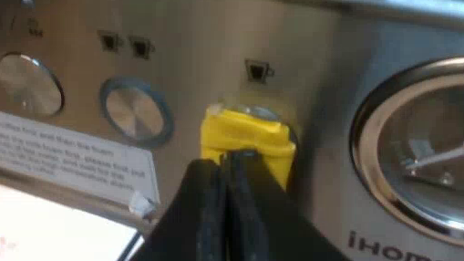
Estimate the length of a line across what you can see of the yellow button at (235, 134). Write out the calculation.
Physical span ≈ 2.3 cm
Edges: (201, 121), (294, 157)
Span in pixels = √((294 - 201)² + (157 - 121)²) = 100 px
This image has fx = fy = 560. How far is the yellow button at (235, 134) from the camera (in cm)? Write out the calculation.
Distance = focal length · physical span / span in pixels = 560 · 2.3 / 100 = 12.9 cm
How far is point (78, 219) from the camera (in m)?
0.438
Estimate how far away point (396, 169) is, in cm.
12.5
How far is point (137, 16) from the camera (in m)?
0.125
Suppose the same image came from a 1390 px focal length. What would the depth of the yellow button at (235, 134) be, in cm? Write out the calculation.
Distance = focal length · physical span / span in pixels = 1390 · 2.3 / 100 = 32.0 cm
